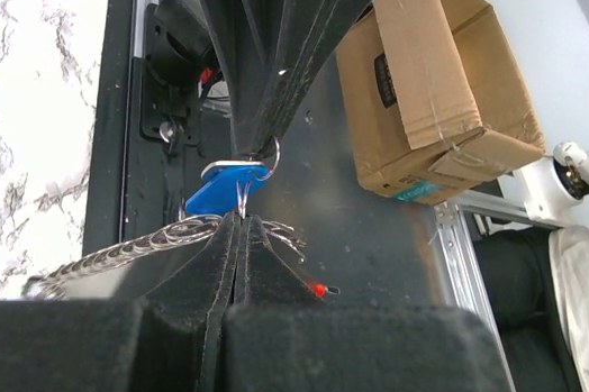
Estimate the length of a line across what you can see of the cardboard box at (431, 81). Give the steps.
Physical size ≈ 27.4 cm
Edges: (348, 117), (509, 48)
Size in the image = √((509 − 348)² + (117 − 48)²) = 175 px
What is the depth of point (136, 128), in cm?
48.8
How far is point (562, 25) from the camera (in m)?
2.11
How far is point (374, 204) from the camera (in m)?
0.66
